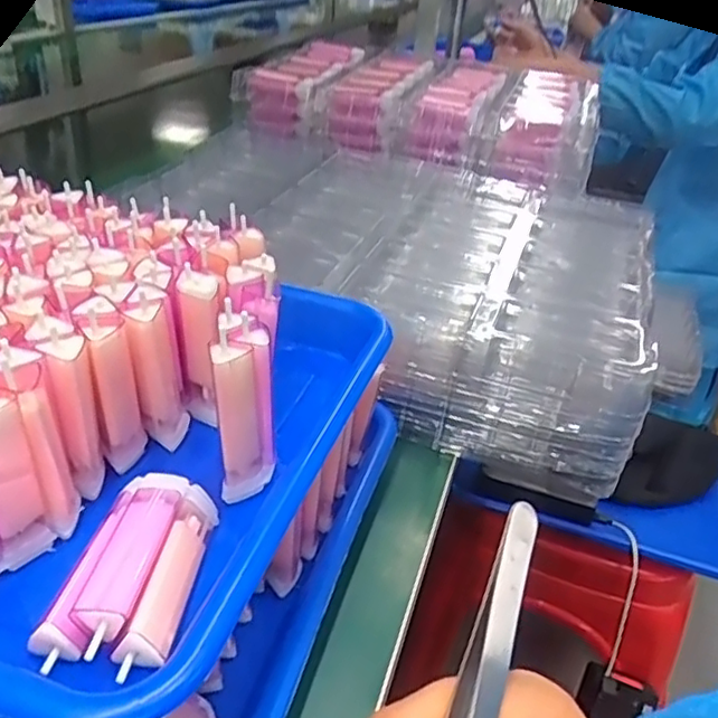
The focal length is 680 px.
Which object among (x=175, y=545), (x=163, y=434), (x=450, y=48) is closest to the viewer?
(x=175, y=545)

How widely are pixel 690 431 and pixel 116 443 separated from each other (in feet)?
2.588

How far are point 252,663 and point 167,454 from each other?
0.321 ft

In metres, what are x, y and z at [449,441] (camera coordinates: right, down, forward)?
(0.057, 0.052, 0.436)

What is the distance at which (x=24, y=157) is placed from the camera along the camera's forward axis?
1966 millimetres

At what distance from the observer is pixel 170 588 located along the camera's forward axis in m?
0.227

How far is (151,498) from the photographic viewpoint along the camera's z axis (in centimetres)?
24.8

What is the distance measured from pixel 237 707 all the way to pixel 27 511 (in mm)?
117

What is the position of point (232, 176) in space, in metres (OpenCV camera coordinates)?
(-0.116, -0.167, 0.625)

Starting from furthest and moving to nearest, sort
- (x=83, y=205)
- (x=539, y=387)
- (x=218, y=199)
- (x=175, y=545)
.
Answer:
1. (x=218, y=199)
2. (x=539, y=387)
3. (x=83, y=205)
4. (x=175, y=545)

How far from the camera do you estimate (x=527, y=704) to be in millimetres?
166

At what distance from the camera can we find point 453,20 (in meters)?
1.581

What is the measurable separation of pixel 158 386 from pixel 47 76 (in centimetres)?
196.1

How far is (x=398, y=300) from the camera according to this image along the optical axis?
473 mm

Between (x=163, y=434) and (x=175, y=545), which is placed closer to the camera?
(x=175, y=545)

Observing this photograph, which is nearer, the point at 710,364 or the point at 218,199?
the point at 218,199

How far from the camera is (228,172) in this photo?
63.0 cm

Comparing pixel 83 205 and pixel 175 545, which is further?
pixel 83 205

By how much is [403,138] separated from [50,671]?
699mm

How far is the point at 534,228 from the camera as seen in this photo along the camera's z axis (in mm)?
569

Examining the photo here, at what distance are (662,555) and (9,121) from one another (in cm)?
194.1

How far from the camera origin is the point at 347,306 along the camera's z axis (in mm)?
371

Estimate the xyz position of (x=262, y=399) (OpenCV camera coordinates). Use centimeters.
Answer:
(-3.7, 1.6, 26.3)
